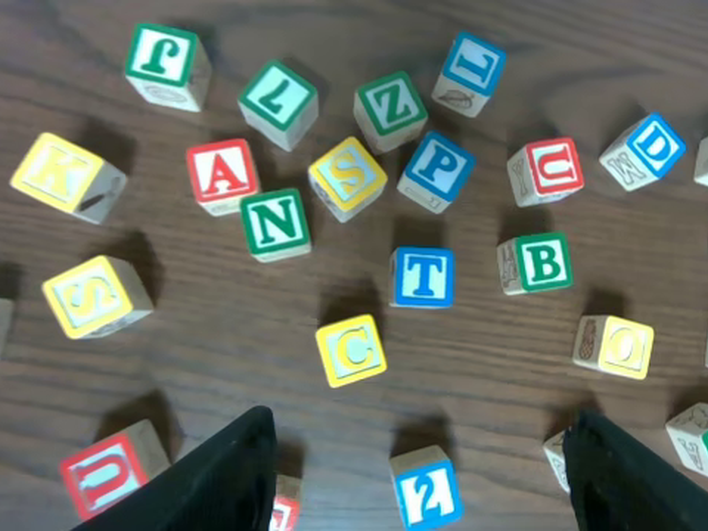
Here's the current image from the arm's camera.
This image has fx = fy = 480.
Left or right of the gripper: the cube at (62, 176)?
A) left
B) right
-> A
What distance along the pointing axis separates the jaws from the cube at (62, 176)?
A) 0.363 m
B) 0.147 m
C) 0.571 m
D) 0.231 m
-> B
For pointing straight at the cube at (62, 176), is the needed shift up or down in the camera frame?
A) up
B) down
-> A
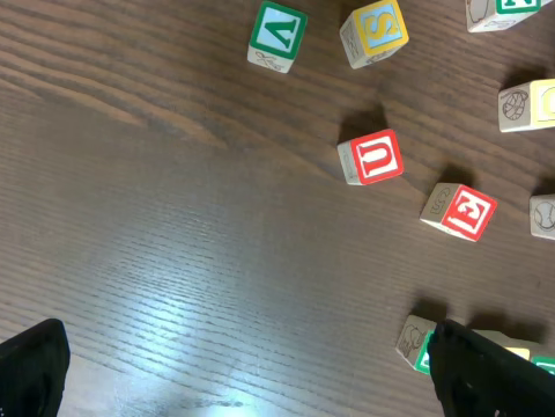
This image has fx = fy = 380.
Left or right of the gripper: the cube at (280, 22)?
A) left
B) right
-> B
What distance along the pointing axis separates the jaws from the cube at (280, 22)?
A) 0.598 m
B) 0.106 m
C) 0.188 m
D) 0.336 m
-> C
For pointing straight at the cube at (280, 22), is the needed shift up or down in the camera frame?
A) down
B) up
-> B
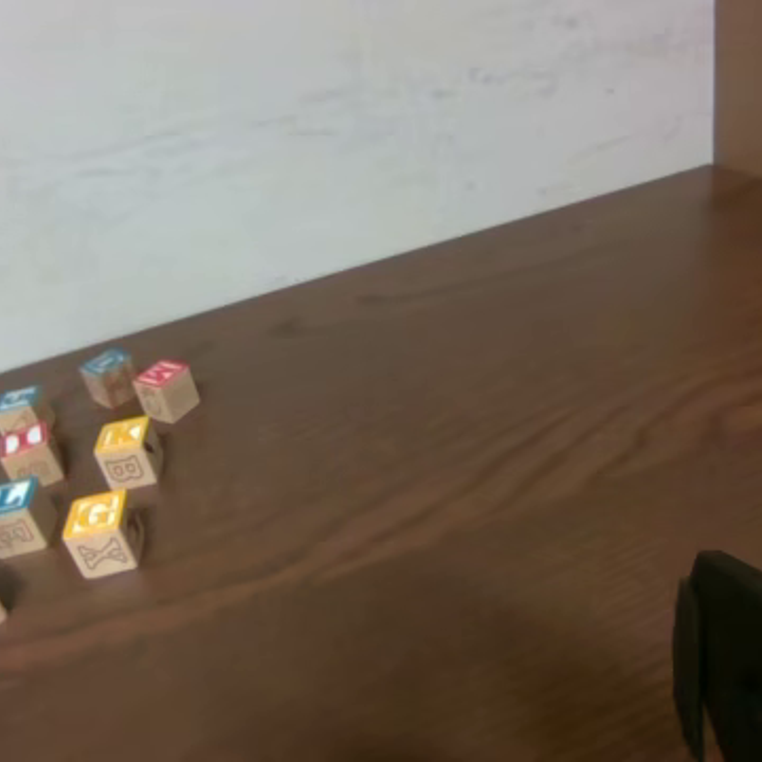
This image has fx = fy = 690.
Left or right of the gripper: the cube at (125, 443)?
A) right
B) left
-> B
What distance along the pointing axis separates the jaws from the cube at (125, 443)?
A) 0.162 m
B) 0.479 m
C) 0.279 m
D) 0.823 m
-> C
